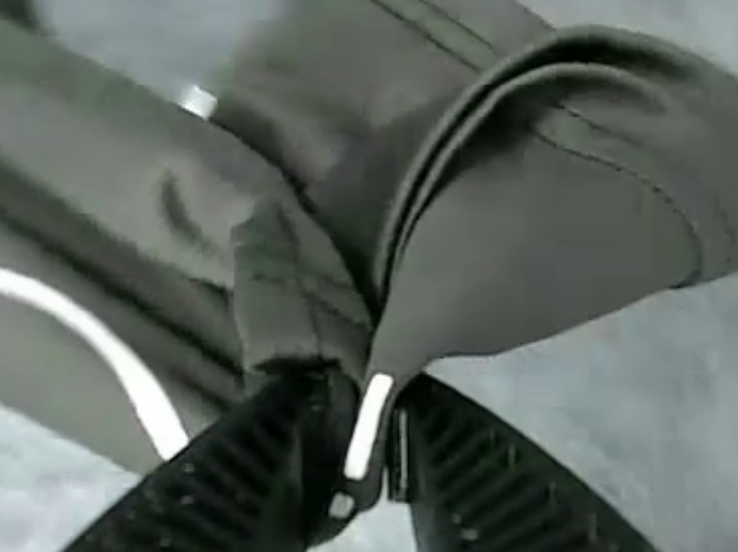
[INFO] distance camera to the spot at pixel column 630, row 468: 10.0 inches
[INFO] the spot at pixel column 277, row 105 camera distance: 8.7 inches
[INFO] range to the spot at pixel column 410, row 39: 8.8 inches
